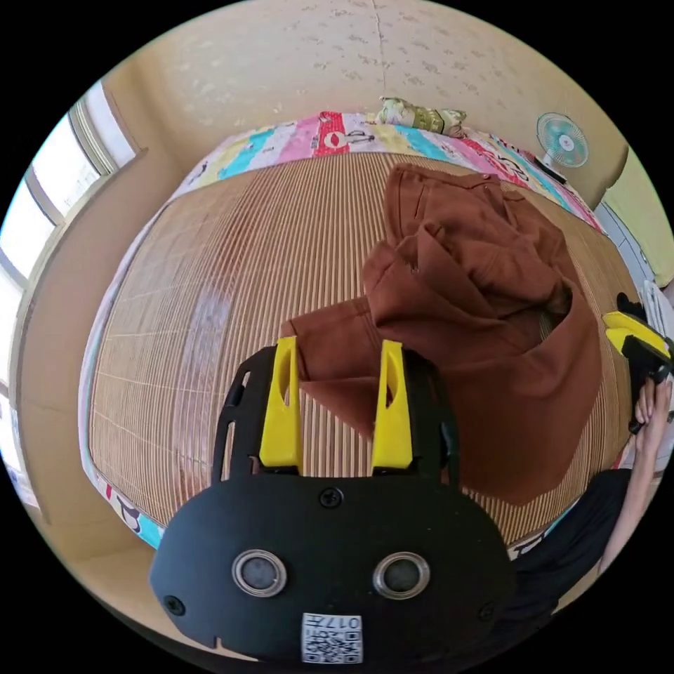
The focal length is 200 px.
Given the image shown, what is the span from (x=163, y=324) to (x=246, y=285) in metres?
0.176

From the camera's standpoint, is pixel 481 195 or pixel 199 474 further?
pixel 481 195

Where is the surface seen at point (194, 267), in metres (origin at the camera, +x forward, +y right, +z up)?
(0.303, -0.281, 0.143)

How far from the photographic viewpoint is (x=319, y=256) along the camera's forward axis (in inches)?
10.92

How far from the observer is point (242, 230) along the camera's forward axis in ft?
1.067

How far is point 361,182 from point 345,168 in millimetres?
96

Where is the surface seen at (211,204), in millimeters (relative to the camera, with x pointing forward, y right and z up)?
(389, -348, 371)

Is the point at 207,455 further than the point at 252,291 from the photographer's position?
No

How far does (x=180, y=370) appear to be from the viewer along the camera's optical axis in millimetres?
234

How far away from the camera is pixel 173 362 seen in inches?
9.39

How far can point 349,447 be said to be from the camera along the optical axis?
7.36 inches

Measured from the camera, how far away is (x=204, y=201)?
0.403m

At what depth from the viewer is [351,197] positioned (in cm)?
32.6

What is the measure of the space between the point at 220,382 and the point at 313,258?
0.215 meters

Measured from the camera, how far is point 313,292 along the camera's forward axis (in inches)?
10.09

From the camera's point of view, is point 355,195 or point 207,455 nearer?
point 207,455

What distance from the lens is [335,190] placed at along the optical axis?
1.124 ft

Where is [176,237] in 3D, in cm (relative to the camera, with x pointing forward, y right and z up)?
(35.5, -41.5, 26.5)

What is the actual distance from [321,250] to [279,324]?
5.20 inches

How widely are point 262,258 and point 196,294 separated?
0.131m

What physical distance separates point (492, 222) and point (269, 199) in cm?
46.5
